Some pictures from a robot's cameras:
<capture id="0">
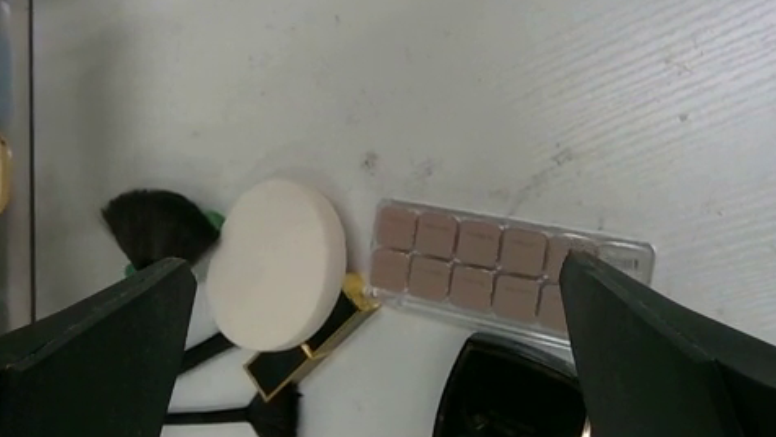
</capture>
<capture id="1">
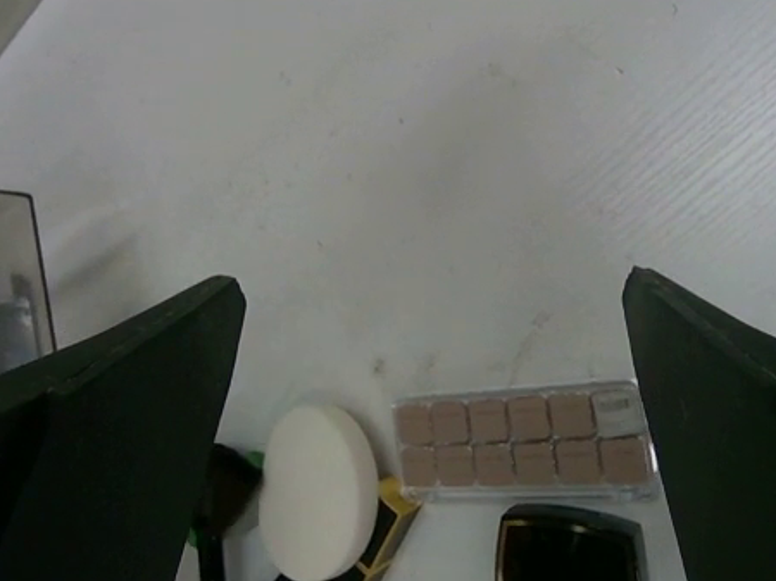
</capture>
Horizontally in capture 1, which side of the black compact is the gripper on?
Left
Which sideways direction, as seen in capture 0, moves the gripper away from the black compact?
Left
